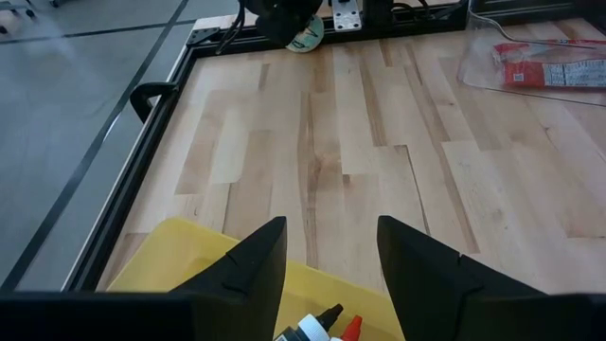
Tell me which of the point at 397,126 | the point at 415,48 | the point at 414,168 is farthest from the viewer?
the point at 415,48

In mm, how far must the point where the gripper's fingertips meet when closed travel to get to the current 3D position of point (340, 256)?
224

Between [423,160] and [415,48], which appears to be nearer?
[423,160]

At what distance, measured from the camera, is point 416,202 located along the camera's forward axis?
0.35 metres

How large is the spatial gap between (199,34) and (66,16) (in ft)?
12.54

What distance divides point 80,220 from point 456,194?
1809mm

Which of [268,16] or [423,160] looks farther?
[268,16]

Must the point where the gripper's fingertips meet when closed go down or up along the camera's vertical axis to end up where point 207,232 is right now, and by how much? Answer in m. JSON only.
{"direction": "down", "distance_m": 0.037}

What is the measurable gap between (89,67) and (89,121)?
799mm

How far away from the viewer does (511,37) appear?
1.756 feet

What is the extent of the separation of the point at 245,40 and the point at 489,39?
0.45 meters

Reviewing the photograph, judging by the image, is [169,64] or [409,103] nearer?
[409,103]

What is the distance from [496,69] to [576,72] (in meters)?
0.10

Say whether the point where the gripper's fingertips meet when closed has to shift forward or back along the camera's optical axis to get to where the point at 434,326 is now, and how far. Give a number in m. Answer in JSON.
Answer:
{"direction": "back", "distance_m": 0.039}

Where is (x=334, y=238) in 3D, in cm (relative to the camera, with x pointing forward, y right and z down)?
(33.6, 3.2, 7.1)

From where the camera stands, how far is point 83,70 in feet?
8.32

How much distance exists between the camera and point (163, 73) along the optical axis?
92.97 inches

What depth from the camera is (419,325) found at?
7.7cm

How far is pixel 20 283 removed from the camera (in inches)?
53.91

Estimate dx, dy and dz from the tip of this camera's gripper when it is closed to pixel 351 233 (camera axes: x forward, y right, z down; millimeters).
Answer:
(227, 40, 47)

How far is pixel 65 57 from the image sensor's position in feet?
8.91

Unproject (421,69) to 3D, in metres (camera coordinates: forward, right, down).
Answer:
(0.506, 0.193, -0.172)

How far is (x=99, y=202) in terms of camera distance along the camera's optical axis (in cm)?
161.2

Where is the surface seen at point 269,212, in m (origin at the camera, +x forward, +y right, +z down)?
(0.367, -0.043, 0.047)

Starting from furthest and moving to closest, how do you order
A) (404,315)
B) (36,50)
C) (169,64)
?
1. (36,50)
2. (169,64)
3. (404,315)

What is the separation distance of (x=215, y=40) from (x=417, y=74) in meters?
0.40

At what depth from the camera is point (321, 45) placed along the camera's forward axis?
1.940 feet
